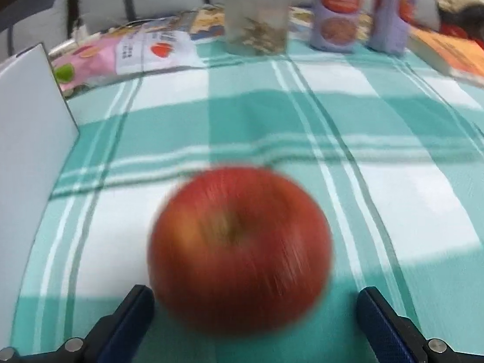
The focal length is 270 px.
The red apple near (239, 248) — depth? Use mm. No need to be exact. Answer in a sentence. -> I'd estimate 76 mm.
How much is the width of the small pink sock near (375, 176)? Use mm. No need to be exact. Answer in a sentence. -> No small pink sock in view, so I can't say.
